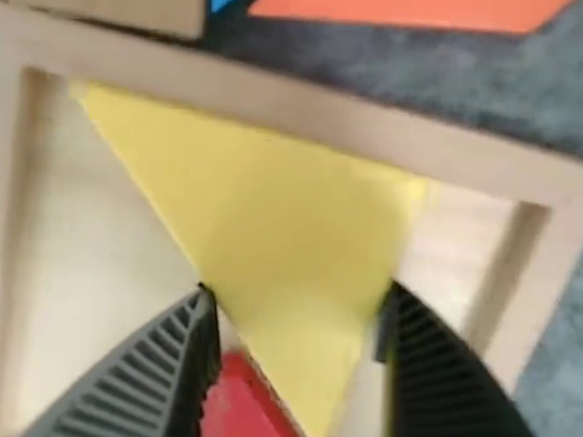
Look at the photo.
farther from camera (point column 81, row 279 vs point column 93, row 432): point column 81, row 279
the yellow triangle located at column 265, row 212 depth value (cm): 11.2
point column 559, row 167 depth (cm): 10.8
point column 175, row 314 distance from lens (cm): 10.9
